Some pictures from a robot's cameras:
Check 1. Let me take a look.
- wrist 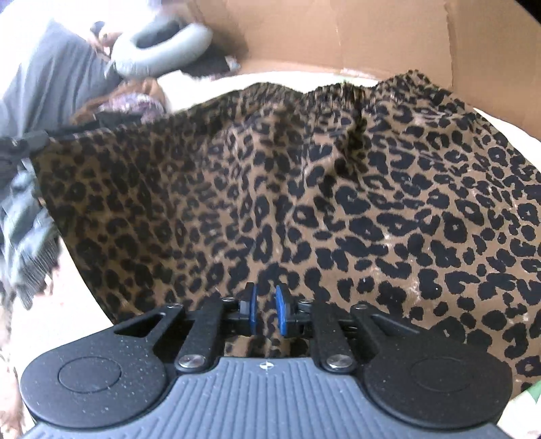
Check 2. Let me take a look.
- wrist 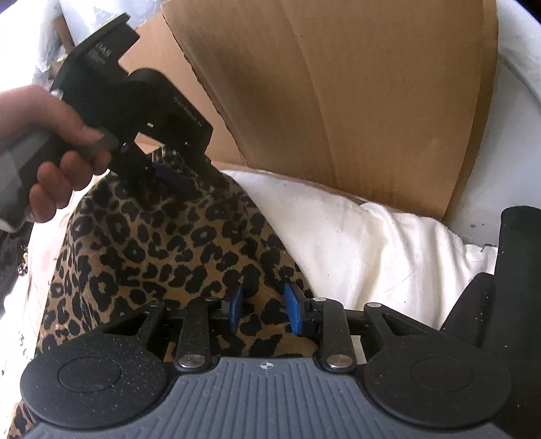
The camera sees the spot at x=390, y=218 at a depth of 0.177 meters.
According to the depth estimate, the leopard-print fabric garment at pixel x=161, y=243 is 0.211 meters from the camera.
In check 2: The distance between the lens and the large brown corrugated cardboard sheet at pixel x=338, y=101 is 0.155 meters.
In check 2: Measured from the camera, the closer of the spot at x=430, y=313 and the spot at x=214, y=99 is the spot at x=430, y=313.
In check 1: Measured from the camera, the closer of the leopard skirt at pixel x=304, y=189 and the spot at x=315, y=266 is the spot at x=315, y=266.
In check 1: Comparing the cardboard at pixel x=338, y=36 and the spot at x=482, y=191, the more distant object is the cardboard at pixel x=338, y=36.
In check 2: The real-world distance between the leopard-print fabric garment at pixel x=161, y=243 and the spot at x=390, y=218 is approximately 0.190 meters.
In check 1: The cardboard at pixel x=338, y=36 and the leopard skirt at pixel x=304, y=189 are 0.335 meters apart.
